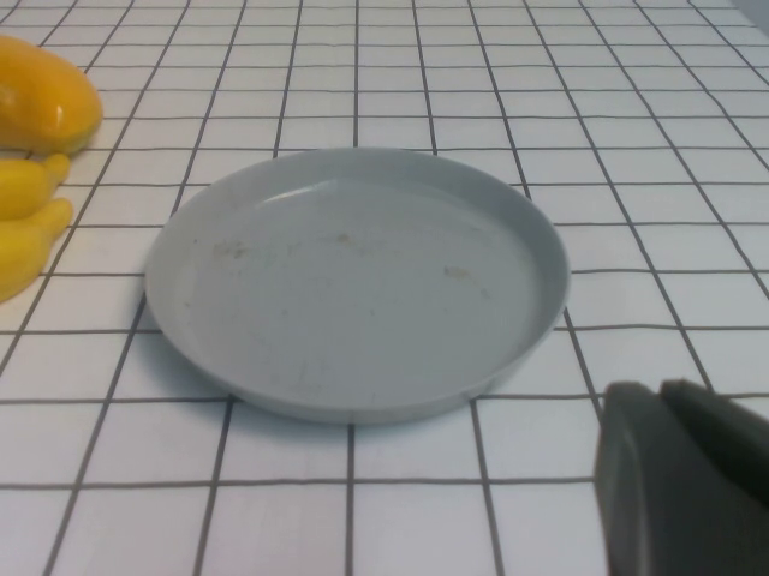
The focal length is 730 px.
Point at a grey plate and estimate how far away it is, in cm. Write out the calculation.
Location: (359, 275)
Edge pixels: (145, 286), (568, 286)
Size in the image = 568 - 145 = 423 px
Physical size ≈ 19.0 cm
Distance = focal length * physical size / size in the image = 730 * 19.0 / 423 = 32.8 cm
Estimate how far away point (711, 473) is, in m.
0.09
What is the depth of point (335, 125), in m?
0.48
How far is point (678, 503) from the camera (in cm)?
7.9
